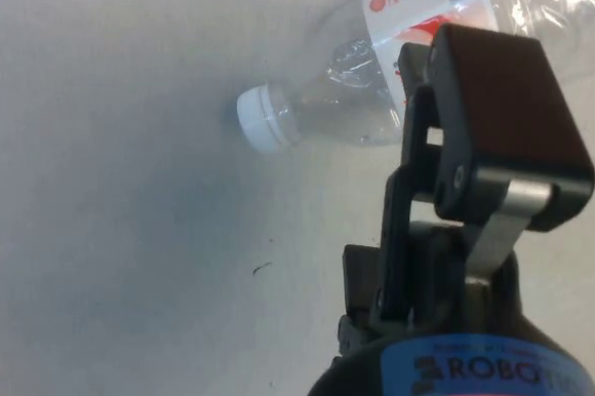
Going by the photo, to move the red-and-white label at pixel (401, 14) to where the white cap at pixel (258, 117) is, would you go right or left?
Answer:
left
How should the bottle at pixel (342, 93) be displaced, using the camera's left/right, up/down and forward/back directions, so that it sits where the white cap at pixel (258, 117) is? No need to be exact.
Answer:
left by 4 cm; down by 1 cm; forward by 2 cm
Tell me whether the white cap at pixel (258, 117) needs to go down or up in the image to reach the red-and-white label.
Answer:
up
